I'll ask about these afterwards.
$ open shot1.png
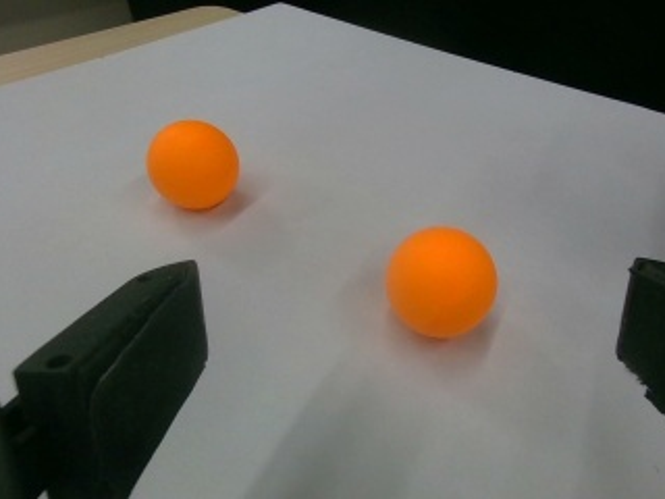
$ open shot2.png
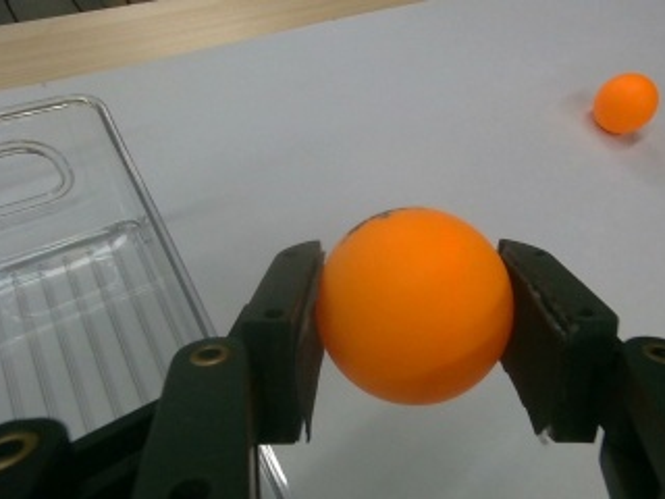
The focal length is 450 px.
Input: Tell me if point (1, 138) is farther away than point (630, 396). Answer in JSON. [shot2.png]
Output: {"value": true}
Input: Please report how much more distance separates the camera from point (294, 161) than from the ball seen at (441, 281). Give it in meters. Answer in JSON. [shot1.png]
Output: {"value_m": 0.109}
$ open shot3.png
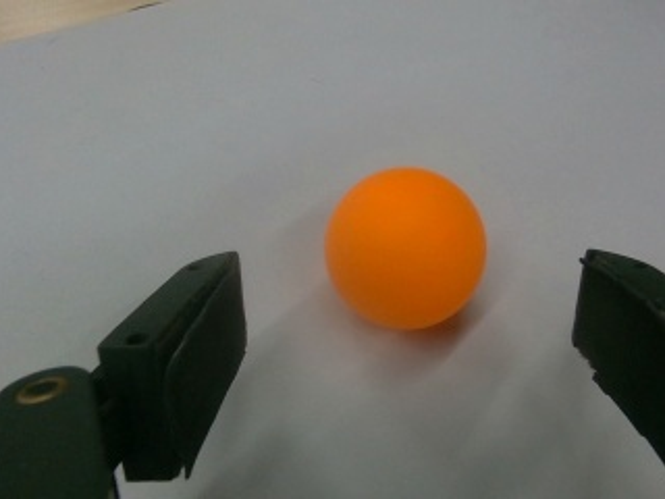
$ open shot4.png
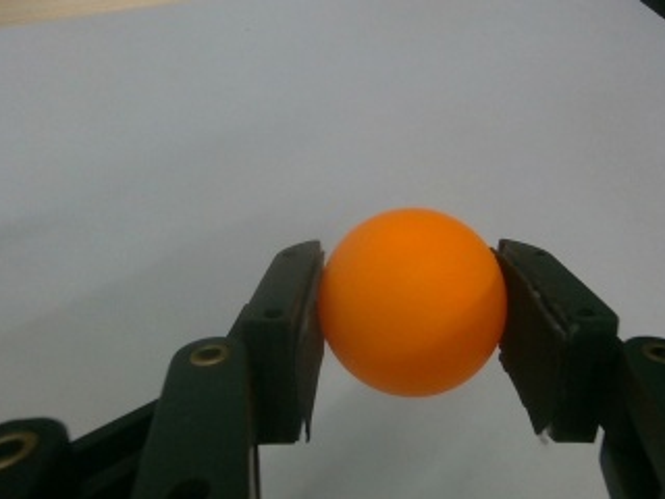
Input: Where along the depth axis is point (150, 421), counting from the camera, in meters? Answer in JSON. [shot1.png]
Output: {"value_m": 0.071}
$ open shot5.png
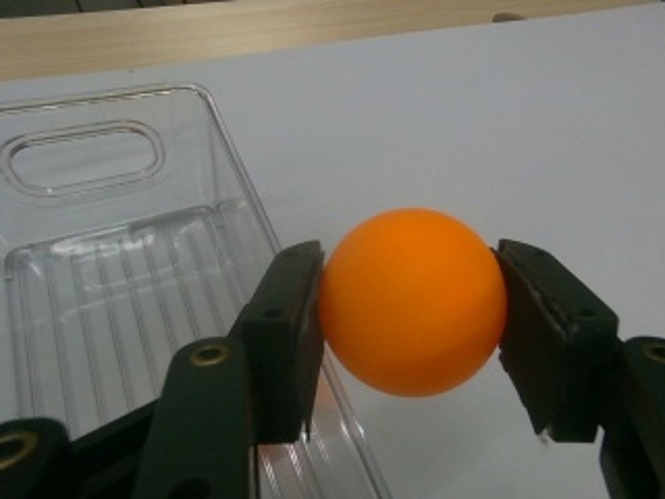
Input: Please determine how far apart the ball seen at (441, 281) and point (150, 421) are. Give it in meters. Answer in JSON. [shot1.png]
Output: {"value_m": 0.100}
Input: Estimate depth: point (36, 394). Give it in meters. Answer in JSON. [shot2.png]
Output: {"value_m": 0.182}
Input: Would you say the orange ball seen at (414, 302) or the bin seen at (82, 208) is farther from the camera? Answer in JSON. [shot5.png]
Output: {"value": "bin"}
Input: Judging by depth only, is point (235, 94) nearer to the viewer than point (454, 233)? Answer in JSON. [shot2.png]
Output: {"value": false}
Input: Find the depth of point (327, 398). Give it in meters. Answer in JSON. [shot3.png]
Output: {"value_m": 0.109}
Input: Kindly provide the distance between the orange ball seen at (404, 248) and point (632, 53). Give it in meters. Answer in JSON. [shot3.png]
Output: {"value_m": 0.203}
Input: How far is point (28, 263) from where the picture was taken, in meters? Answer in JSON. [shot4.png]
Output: {"value_m": 0.182}
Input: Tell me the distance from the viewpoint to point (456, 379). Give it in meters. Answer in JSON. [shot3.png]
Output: {"value_m": 0.113}
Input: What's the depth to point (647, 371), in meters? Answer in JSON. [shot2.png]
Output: {"value_m": 0.058}
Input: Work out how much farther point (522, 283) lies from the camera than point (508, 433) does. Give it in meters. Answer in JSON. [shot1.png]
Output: {"value_m": 0.049}
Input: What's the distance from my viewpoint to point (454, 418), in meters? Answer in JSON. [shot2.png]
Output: {"value_m": 0.191}
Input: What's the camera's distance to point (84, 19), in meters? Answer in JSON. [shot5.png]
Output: {"value_m": 0.336}
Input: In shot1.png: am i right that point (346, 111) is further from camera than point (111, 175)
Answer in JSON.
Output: {"value": true}
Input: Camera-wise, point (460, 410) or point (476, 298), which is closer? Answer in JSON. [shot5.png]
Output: {"value": "point (476, 298)"}
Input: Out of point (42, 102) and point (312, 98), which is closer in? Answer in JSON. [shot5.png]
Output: {"value": "point (42, 102)"}
